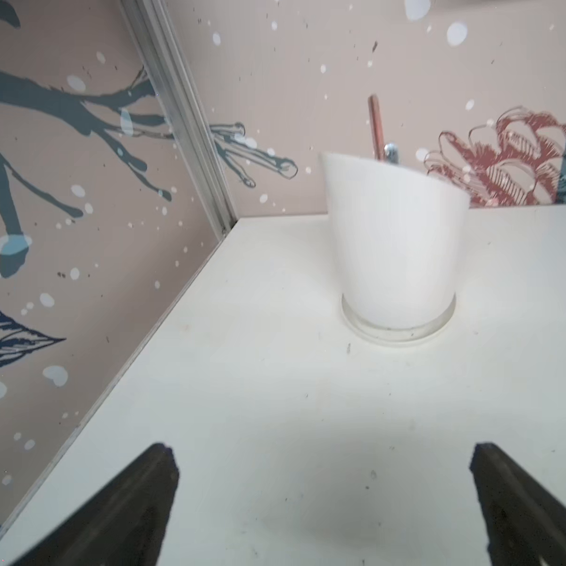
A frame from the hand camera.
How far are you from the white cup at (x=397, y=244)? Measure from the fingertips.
~15.7 centimeters.
